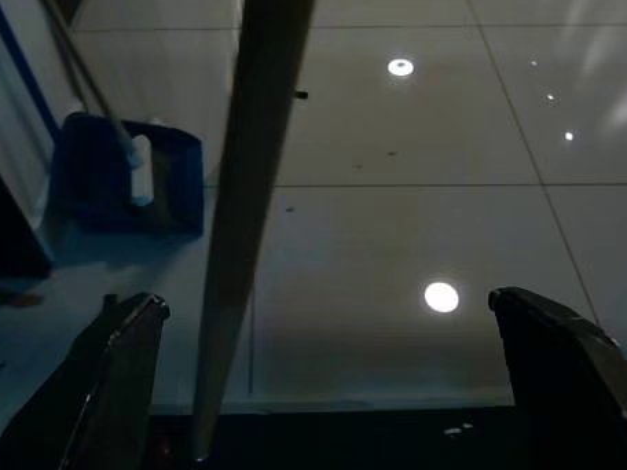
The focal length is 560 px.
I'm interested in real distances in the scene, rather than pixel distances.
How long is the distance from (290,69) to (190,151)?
2.670 ft

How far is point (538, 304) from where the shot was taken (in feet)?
0.340

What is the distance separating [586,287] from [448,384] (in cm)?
32.2

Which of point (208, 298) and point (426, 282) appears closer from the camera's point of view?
point (208, 298)

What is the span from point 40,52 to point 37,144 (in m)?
0.159

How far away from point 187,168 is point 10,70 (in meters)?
0.375

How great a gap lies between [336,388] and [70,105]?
736 mm

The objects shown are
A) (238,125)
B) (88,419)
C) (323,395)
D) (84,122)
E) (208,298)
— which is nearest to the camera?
(88,419)

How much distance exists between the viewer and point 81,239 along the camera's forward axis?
1.031 m

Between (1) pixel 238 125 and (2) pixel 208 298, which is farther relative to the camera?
(2) pixel 208 298

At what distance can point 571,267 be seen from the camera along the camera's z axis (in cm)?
103.1

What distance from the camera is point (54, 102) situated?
3.281 feet

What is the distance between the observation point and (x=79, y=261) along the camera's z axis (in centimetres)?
100.1

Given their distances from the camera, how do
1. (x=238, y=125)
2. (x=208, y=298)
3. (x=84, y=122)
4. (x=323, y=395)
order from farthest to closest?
(x=84, y=122)
(x=323, y=395)
(x=208, y=298)
(x=238, y=125)

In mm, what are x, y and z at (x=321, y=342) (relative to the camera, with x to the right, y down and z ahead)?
(12, 176, 927)

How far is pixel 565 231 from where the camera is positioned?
108.3 centimetres

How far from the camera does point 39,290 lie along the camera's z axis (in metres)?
0.961

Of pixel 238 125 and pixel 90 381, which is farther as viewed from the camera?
pixel 238 125

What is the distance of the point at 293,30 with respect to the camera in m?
0.367

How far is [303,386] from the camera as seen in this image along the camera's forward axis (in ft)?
2.886

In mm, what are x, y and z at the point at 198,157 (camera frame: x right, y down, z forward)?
(-238, -161, 1164)

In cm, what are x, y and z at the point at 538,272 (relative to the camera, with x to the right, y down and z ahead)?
(39.9, 6.7, 102.3)

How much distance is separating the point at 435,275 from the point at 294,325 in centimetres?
26.8
